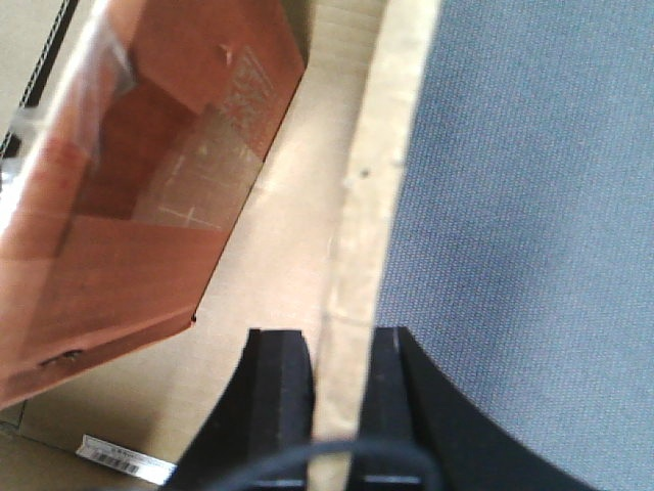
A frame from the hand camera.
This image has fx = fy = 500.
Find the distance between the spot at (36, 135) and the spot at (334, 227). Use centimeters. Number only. 17.6
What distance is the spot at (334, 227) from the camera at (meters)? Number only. 0.268
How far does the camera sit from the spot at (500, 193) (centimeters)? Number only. 27.0
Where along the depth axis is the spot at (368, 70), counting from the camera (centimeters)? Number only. 27.0
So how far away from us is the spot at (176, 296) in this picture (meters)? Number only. 0.221
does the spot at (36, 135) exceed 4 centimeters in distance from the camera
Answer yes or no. Yes.
